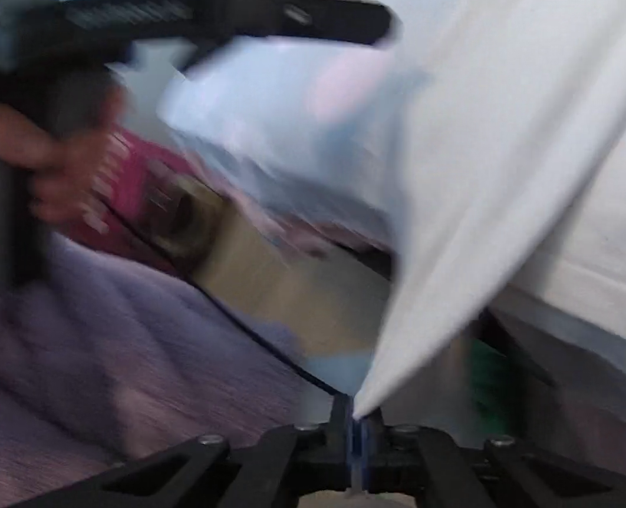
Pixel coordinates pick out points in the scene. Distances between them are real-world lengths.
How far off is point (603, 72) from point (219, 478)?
0.152m

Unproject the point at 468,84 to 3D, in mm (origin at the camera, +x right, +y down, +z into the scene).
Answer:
(58, -67, 154)

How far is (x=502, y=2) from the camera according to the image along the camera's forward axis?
0.160 meters

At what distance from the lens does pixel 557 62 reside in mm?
124

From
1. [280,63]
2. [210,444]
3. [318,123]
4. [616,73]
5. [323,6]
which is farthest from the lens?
[280,63]

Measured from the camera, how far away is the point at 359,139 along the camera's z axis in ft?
0.647

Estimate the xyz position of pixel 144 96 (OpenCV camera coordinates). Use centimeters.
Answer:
(-62.8, -58.8, 148.1)

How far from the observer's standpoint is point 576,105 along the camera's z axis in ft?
0.369

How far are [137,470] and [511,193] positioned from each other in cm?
11.2

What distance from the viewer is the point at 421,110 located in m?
0.169

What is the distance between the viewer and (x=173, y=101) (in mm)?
616

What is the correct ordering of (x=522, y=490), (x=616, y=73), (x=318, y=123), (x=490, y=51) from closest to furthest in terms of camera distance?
(x=522, y=490), (x=616, y=73), (x=490, y=51), (x=318, y=123)

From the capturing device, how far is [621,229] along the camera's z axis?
9.2cm

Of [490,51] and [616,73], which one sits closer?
[616,73]

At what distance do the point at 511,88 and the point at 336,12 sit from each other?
0.065 meters

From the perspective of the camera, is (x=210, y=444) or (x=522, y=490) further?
(x=210, y=444)

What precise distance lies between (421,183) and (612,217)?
7.4cm

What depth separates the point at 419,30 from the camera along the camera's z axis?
0.645ft

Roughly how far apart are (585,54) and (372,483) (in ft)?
0.473

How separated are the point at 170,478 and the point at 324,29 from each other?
0.451 ft

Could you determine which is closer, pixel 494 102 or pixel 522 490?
pixel 522 490

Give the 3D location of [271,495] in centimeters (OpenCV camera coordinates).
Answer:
(-0.8, 3.9, 6.4)

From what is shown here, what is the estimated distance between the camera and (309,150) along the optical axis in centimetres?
23.2
